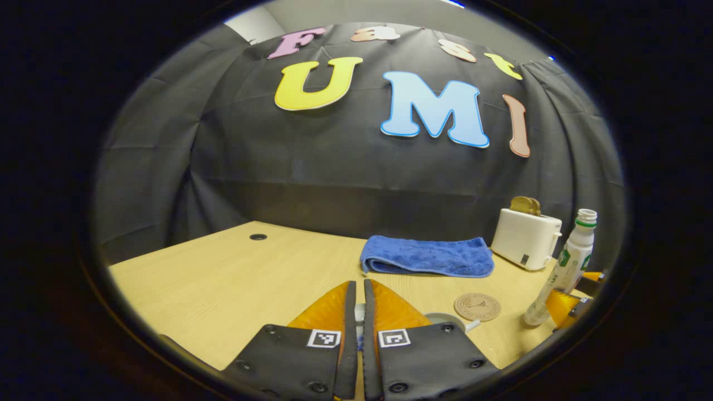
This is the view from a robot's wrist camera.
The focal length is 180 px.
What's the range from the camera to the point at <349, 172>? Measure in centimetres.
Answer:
Close to 62.6 cm.
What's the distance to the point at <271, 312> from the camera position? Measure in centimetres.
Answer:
The depth is 20.6 cm.
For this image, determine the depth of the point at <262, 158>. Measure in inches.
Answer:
Around 25.0 in.
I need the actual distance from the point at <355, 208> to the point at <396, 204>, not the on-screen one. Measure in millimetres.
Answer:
Best guess: 147 mm.
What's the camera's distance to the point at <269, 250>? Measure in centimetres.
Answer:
Looks like 45.5 cm.
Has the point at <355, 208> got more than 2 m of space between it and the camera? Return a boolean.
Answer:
false
